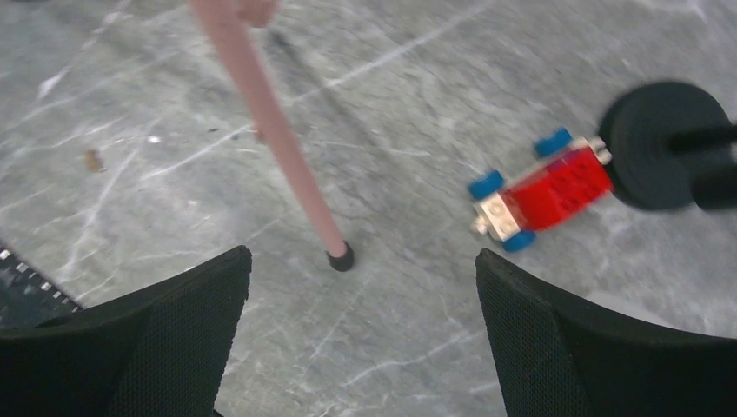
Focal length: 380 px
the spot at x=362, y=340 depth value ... 302 millimeters.
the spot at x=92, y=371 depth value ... 68 millimeters.
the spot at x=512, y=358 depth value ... 108 millimeters.
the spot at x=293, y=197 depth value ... 297 millimeters.
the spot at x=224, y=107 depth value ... 293 millimeters.
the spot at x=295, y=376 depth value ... 299 millimeters.
